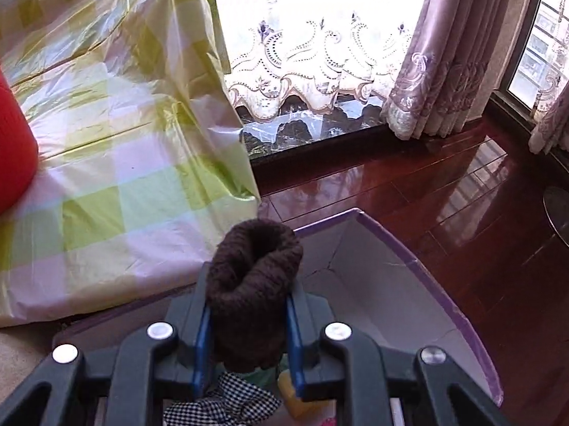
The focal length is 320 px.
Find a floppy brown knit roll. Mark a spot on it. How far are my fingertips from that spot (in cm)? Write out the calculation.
Where the fingertips would meet: at (253, 277), depth ~ 12.9 cm
Floppy brown knit roll: at (256, 264), depth ~ 10.4 cm
Forward = object depth - fingertip depth = 10.4 - 12.9 = -2.5 cm
Right of the fingertips ~ 0.1 cm
Down from the fingertips ~ -1.2 cm
Distance = sqrt(forward**2 + right**2 + down**2) = sqrt((-2.5)**2 + 0.1**2 + (-1.2)**2) = 2.8 cm
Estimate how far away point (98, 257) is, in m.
0.221
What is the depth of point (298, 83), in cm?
106.1
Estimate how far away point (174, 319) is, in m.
0.088
